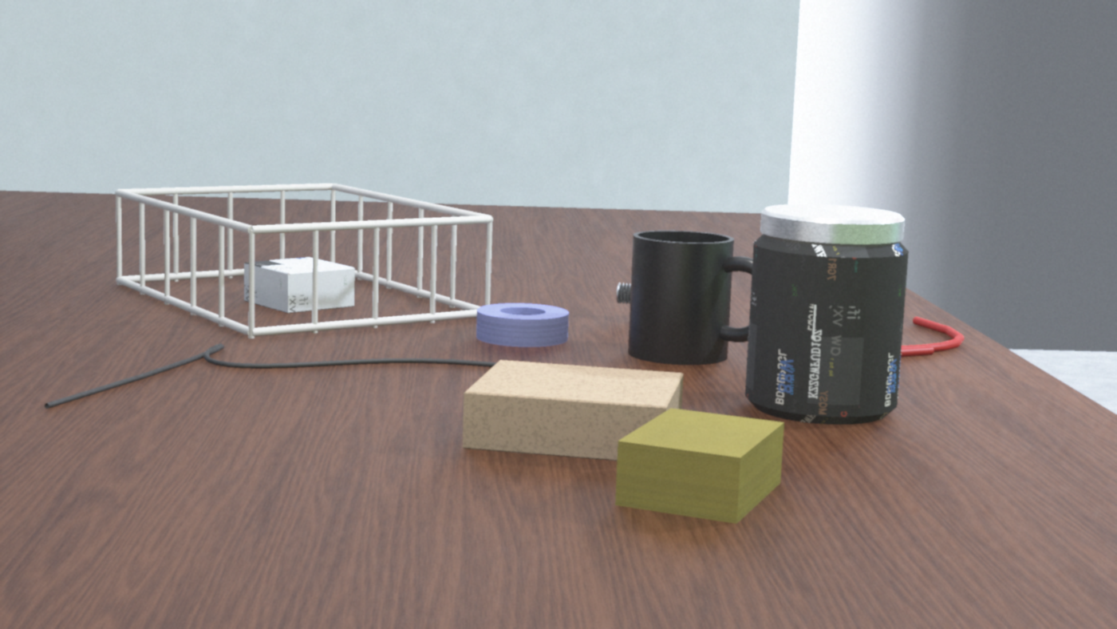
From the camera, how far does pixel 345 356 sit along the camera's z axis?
104.3 cm

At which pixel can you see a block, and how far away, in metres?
(700,464), 0.717 metres

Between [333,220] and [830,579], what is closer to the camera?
[830,579]

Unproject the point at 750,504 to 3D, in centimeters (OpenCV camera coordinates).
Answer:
(8.7, 8.6, 73.3)

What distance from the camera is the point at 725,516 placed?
2.350ft

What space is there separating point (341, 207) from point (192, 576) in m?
1.283

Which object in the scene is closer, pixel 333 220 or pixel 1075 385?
pixel 333 220

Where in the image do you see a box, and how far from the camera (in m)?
[563,408], 0.812 m

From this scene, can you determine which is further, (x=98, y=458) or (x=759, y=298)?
(x=759, y=298)

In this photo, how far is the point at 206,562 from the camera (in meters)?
0.639

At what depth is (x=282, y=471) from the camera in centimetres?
77.2

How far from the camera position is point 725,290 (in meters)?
1.060

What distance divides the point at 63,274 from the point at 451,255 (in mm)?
338

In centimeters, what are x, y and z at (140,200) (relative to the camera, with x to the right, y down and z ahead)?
(-31.8, -8.6, 123.1)

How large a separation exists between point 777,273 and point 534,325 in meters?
0.240

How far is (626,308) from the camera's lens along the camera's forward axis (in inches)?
49.73

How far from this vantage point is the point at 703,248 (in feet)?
3.420

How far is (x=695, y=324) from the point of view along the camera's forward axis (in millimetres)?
1050

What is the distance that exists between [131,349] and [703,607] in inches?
21.68
